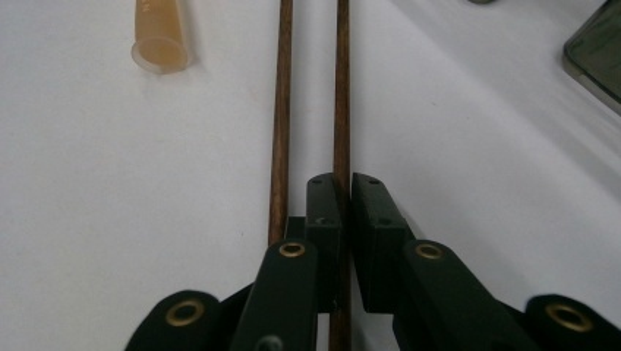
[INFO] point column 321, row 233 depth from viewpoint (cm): 7.1
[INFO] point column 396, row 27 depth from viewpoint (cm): 14.6
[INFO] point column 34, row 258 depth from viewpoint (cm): 11.1
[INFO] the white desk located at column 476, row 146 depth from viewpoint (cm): 12.2
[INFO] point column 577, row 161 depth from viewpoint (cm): 11.8
